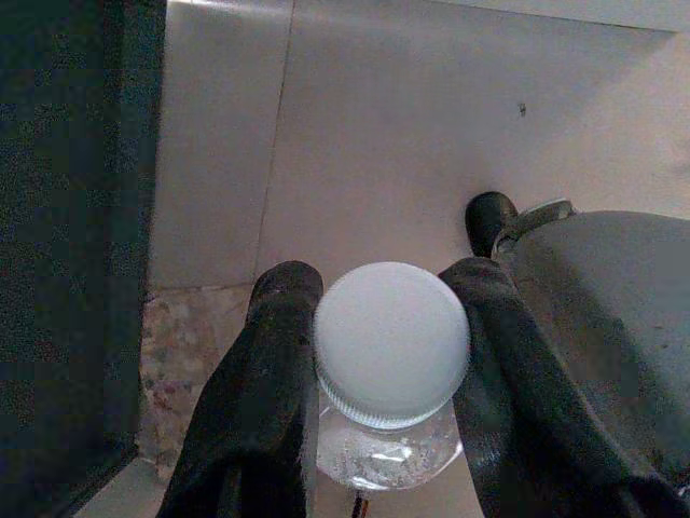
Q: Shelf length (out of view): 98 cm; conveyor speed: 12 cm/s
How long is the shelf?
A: 98 cm
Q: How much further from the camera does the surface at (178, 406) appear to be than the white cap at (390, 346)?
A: It's 75.0 centimetres deeper.
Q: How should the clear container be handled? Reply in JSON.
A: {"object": "clear container", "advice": "Grip it firmly but gently from the sides, keep it upright and avoid squeezing hard."}
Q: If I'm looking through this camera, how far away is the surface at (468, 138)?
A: I'd say 61.9 centimetres.
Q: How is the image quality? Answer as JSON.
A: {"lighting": "dim", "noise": "grainy", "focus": "slightly soft"}
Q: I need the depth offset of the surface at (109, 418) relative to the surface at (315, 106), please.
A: By about 19.3 centimetres.
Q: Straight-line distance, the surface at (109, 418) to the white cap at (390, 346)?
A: Straight line: 95.1 centimetres.
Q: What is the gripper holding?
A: A clear bottle with a white lid
